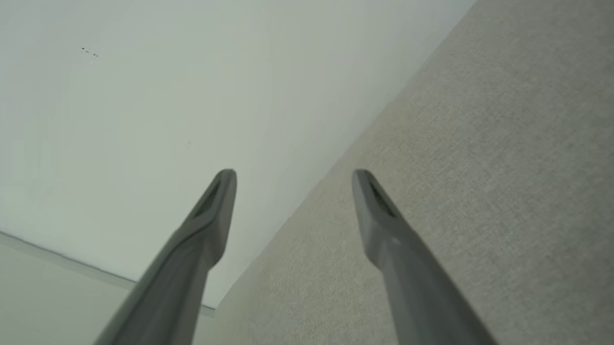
Operator: How far off is the point at (354, 85) from whoever took this picture?
[A] 612 mm
[B] 1972 mm
[C] 904 mm
[D] 1335 mm
Robot: A
Operator: which of the point at (265, 187) and the point at (468, 224) does the camera see from farther away
[A] the point at (468, 224)
[B] the point at (265, 187)
Robot: B
Operator: How much larger is the depth of the point at (305, 329) than that of the point at (213, 203)?
[A] 232 mm
[B] 149 mm
[C] 360 mm
Robot: A
Operator: Give me the depth of the point at (53, 314).
[A] 809 mm
[B] 208 mm
[C] 410 mm
Robot: A
Operator: The point at (12, 235) is how far from the camera?
[A] 460 mm
[B] 879 mm
Robot: B
Operator: How far is the point at (265, 187) to the point at (354, 85)?
[A] 112 mm
[B] 236 mm
[C] 343 mm
[D] 163 mm
Robot: C
